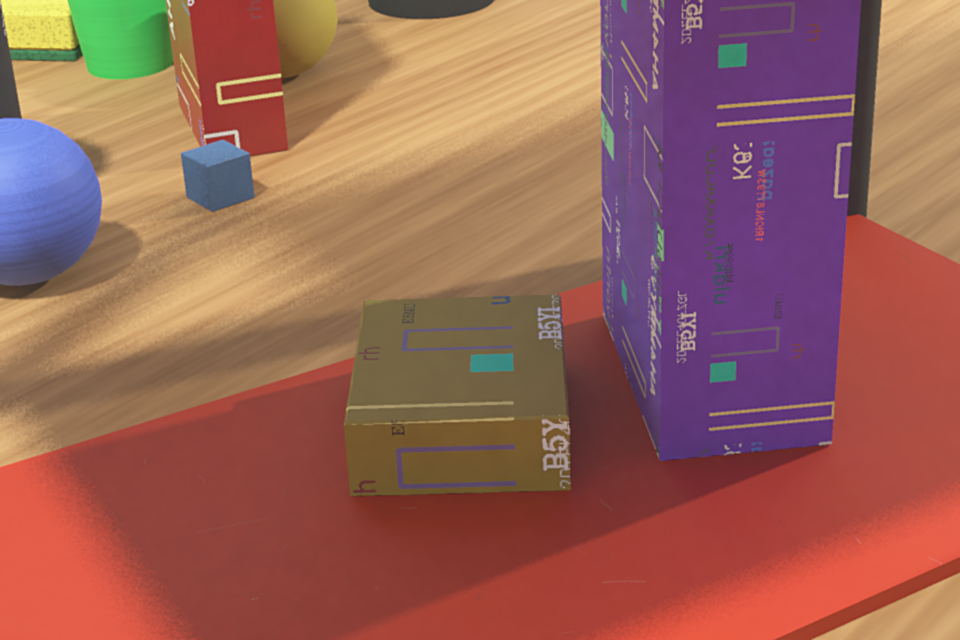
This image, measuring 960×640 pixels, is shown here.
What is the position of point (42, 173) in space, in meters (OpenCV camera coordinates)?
(-0.168, -0.056, 0.649)

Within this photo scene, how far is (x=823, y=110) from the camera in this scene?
1.600 feet

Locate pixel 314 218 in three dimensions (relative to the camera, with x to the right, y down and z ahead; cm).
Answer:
(-7.2, -4.4, 73.2)

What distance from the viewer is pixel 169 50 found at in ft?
2.997

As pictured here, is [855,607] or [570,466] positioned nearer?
[855,607]

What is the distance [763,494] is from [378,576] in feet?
0.401

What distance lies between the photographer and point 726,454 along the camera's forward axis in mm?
540

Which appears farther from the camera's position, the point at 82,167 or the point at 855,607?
the point at 82,167

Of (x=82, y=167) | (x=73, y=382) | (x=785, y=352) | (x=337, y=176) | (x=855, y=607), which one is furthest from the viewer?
(x=337, y=176)

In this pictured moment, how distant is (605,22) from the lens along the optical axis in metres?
0.565

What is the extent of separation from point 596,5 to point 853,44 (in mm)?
516

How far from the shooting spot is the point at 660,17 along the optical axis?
1.556 feet

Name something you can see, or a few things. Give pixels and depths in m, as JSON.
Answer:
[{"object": "block", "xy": [217, 175], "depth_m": 0.737}]

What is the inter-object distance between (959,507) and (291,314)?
267 millimetres

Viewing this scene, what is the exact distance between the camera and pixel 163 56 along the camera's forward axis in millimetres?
909

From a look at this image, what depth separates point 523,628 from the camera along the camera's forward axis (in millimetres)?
466

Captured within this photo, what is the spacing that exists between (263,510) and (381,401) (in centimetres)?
5.0

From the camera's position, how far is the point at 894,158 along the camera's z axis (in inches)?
30.07
